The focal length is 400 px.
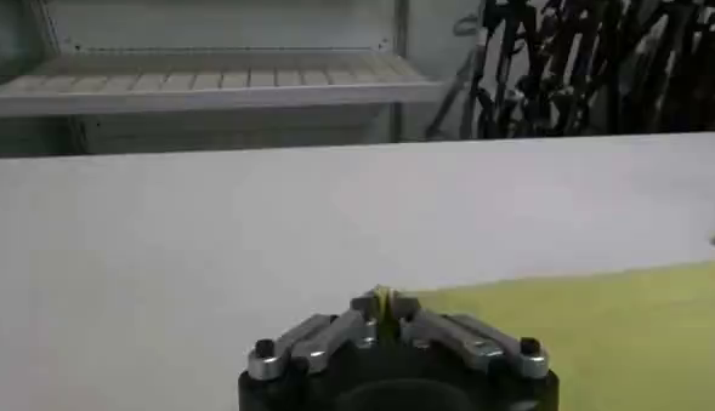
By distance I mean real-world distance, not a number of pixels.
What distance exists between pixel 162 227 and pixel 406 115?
3.684 feet

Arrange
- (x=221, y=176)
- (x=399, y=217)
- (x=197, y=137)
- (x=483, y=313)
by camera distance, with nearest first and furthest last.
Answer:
(x=483, y=313)
(x=399, y=217)
(x=221, y=176)
(x=197, y=137)

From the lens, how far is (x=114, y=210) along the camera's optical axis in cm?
30.4

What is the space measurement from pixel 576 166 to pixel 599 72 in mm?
1076

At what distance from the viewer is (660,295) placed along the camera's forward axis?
240mm

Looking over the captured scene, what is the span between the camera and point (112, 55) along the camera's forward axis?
0.992 m

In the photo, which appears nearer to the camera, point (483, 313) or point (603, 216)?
point (483, 313)

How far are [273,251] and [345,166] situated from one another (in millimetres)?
140

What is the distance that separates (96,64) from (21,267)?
0.863m

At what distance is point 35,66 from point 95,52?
0.143m

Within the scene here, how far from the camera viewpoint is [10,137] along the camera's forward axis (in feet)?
3.310

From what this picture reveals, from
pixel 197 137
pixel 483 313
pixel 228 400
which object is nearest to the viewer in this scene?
pixel 228 400

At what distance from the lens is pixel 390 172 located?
1.225ft

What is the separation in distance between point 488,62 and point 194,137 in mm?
843

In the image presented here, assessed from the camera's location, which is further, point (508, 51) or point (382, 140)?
point (382, 140)

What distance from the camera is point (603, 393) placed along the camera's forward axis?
183 mm

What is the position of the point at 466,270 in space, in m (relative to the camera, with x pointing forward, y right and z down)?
(0.255, 0.070, 0.042)

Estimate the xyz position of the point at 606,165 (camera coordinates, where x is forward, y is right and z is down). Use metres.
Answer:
(0.401, 0.252, -0.041)

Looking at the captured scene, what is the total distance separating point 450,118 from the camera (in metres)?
1.311

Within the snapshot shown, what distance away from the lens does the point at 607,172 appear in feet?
1.271

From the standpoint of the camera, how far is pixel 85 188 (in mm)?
330

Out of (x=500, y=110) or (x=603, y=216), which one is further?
(x=500, y=110)

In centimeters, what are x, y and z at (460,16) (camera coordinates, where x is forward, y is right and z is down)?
(113.0, 29.3, -53.7)
